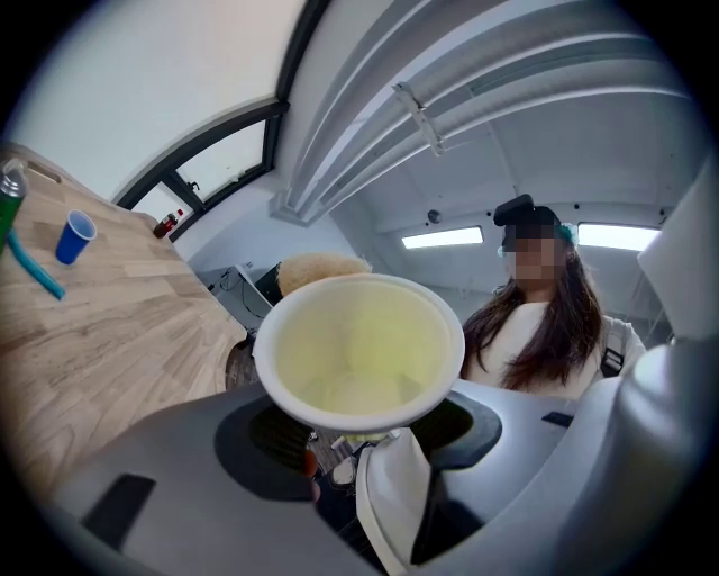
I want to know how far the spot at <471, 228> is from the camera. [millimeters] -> 1753 mm
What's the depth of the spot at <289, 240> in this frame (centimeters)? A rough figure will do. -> 262 cm
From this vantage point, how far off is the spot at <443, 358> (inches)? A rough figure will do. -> 3 in
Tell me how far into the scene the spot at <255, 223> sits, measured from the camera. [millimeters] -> 2252 mm
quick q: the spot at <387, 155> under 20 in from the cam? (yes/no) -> No
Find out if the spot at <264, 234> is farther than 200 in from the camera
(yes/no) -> No
